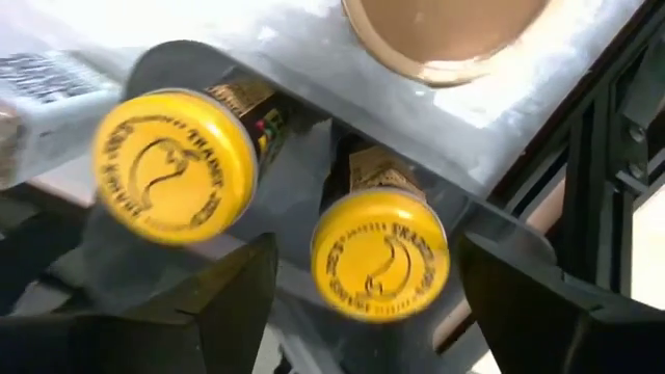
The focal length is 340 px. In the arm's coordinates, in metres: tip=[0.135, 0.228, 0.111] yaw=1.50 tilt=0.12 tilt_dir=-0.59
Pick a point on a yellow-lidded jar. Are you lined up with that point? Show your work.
Yellow-lidded jar: at (379, 251)
Where the gripper would land: (371, 239)
Gap right in the image ≈ 0.003 m
Gap up in the image ≈ -0.004 m
Image right, in the arm's axes = (cos(yaw), sin(yaw)) = (cos(1.50), sin(1.50)) = (0.071, 0.997)
Image up, in the arm's axes = (-sin(yaw), cos(yaw)) = (-0.997, 0.071)
Move = gap right * image right + gap up * image up = 0.003 * (0.071, 0.997) + (-0.004) * (-0.997, 0.071) = (0.004, 0.003) m
New position = tip + move = (0.135, 0.228) + (0.004, 0.003) = (0.139, 0.231) m
Length of the move = sqrt(0.004^2 + 0.003^2) = 0.005 m
Lined up (within 0.02 m)? 0.005 < 0.02, so yes
